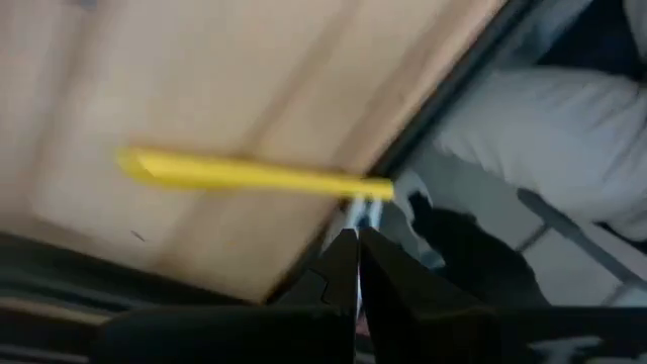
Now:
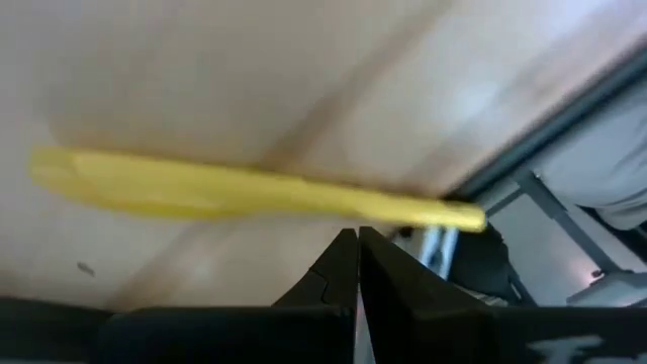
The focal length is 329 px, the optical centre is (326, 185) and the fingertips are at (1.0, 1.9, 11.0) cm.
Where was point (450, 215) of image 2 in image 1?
[374, 191]
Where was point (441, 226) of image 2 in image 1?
[367, 199]
